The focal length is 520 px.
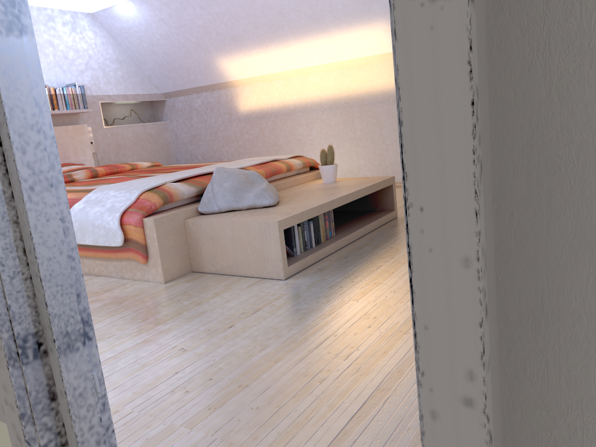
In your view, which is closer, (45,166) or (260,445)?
(45,166)

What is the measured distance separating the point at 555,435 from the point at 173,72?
6206mm

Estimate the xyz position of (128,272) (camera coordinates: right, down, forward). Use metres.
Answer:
(-0.96, 0.28, 2.92)

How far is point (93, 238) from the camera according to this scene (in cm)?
290

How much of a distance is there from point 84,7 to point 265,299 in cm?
487

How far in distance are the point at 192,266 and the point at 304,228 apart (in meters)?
0.67

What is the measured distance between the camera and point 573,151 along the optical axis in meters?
0.57

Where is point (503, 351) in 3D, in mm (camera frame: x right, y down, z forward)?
(267, 166, 669)

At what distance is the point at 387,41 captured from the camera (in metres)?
4.81

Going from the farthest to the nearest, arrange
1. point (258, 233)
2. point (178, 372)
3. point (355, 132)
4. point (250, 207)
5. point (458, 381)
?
point (355, 132), point (250, 207), point (258, 233), point (178, 372), point (458, 381)

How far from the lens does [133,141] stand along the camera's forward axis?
20.7ft

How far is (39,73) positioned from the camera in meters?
1.09

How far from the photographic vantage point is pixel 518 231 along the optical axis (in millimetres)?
625

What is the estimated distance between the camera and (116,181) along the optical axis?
370 centimetres

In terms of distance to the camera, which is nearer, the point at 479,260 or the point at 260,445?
the point at 479,260

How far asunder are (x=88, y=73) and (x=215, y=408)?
5274mm

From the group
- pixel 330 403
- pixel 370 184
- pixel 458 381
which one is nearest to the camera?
pixel 458 381

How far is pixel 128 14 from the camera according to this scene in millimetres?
5612

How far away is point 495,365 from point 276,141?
17.8 ft

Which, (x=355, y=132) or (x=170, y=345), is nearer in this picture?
(x=170, y=345)

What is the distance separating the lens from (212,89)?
625cm

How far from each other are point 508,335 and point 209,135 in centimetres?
609

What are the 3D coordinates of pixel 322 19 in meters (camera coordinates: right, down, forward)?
(0.23, -1.92, 4.85)
